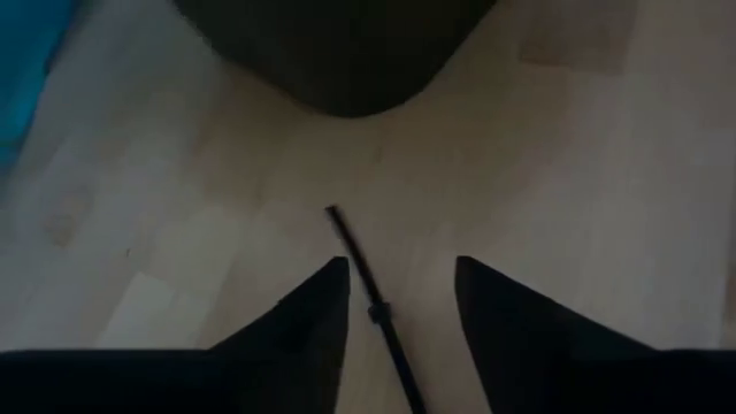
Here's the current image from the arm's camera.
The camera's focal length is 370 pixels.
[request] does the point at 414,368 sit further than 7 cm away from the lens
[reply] yes
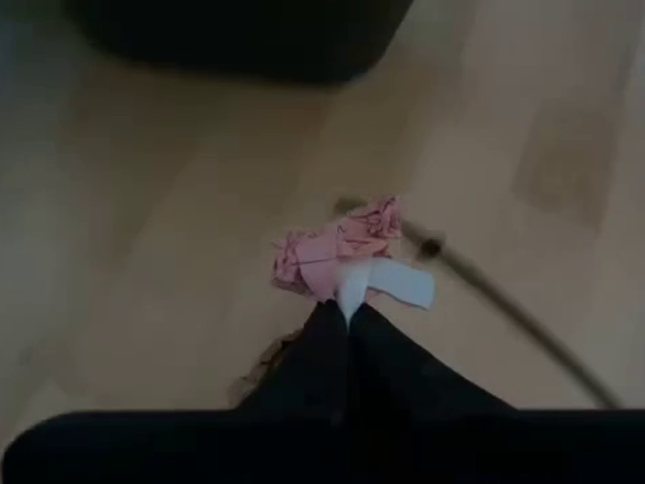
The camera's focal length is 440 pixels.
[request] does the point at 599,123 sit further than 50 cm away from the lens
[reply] no
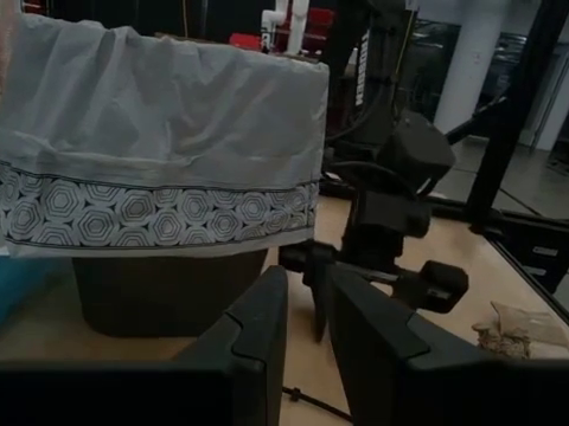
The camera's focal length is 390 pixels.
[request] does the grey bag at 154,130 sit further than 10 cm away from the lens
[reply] yes
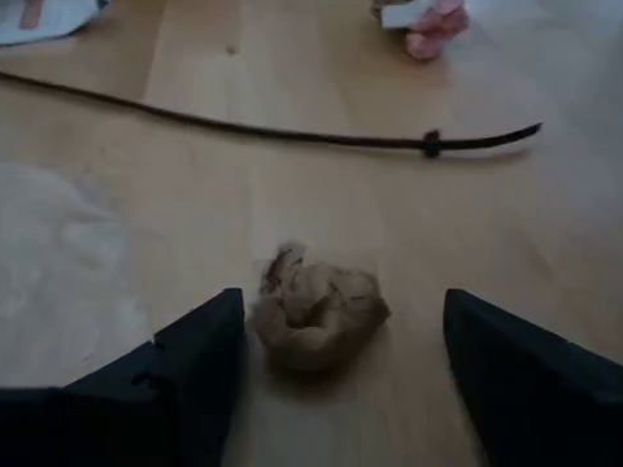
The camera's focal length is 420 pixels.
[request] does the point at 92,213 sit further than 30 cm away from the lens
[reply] no
